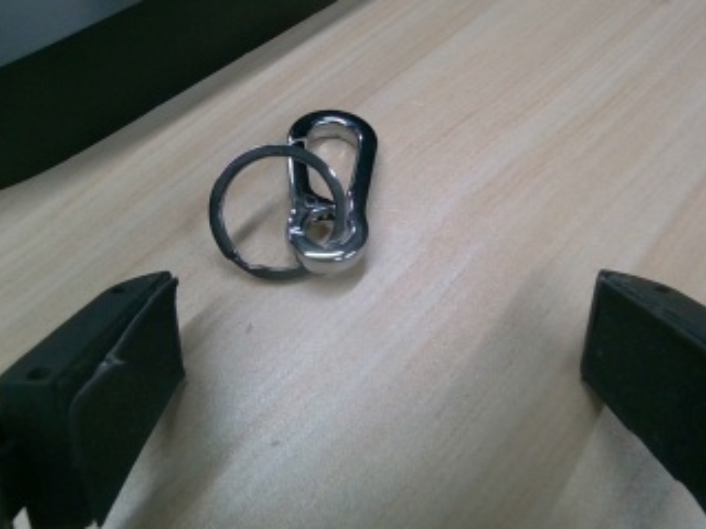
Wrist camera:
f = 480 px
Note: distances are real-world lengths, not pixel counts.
Q1. What distance separates point (400, 195) from point (296, 100)?
A1. about 43 mm

Q2. Which object has the greater depth, point (296, 100) or point (157, 490)?
A2. point (296, 100)

Q3. Less than 220 mm from the camera: is that where point (159, 486) is? Return a boolean.
A3. true

